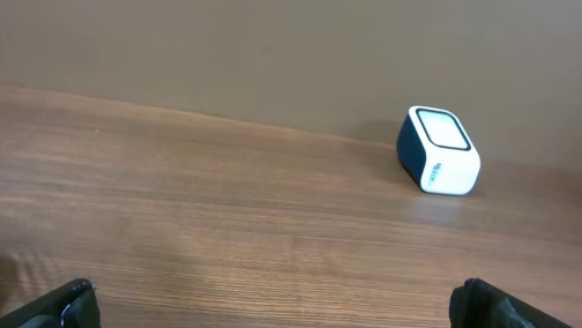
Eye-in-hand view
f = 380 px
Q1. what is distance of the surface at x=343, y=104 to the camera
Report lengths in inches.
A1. That's 24.8 in.

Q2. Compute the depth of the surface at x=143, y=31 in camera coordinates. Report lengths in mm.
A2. Somewhere near 547 mm.

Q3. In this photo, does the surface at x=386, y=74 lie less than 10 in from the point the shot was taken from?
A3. no

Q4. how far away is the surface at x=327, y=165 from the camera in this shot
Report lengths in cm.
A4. Close to 55.1 cm.

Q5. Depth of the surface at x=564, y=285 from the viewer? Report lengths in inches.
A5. Estimated at 16.6 in.

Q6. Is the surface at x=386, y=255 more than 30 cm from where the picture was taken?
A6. yes

